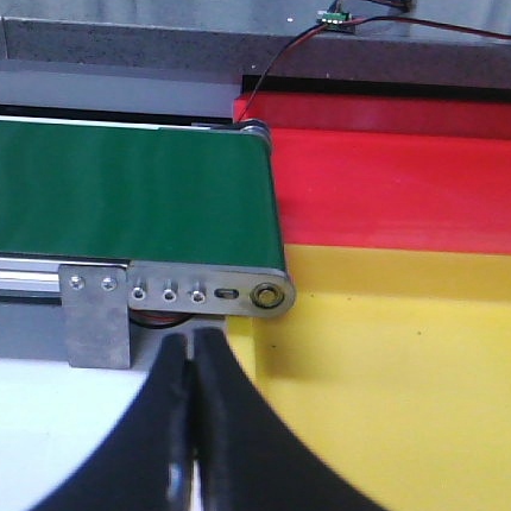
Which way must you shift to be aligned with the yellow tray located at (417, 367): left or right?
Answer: Confirmed: right.
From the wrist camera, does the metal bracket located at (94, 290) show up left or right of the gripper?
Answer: Pretty sure it's left.
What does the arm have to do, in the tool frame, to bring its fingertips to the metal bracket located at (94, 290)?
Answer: Move 1.9 inches left, 2.5 inches down and 6.4 inches forward.
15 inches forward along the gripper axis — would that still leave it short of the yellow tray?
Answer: Nope
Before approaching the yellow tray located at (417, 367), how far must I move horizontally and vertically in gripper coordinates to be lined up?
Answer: The in-plane displacement from the gripper axis to the yellow tray located at (417, 367) amounts to 4.8 inches right and 4.6 inches down.
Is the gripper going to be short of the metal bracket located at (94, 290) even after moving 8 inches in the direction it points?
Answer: Nope
